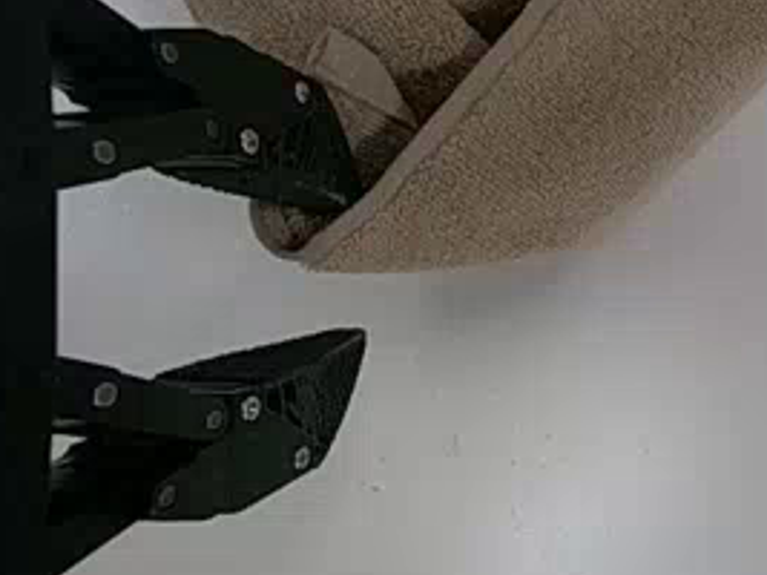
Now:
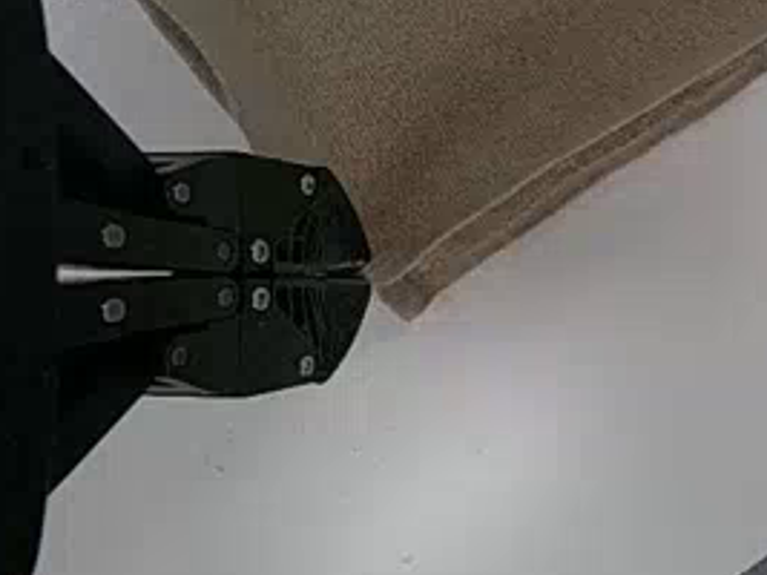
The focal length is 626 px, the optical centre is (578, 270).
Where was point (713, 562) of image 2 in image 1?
out of view
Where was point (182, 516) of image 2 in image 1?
[345, 546]
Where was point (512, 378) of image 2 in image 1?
[667, 349]
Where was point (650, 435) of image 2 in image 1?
out of view
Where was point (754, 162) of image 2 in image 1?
out of view
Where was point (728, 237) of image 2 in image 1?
out of view
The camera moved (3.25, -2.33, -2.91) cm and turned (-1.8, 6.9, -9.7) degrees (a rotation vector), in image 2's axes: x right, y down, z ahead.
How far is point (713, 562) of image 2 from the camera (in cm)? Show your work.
Match in image 1: out of view, so can't triangulate
Depth ≈ 39.1 cm
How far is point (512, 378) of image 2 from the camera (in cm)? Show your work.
Match in image 1: (667, 349)
Lens distortion: small
Corrected for the turn = (667, 349) rotated by (1.8, -6.9, 9.7) degrees = (578, 336)
Disparity in x = 578 − 512 = 66 px
Pixels from centre = 578 − 578 = 0 px
Depth = (focal length × move right − pixels from centre × move ahead) / disparity = (626 × 3.25 − 0 × (-2.91)) / 66 = (2034.5 − 0) / 66 = 2034.5 / 66 = 30.8 cm
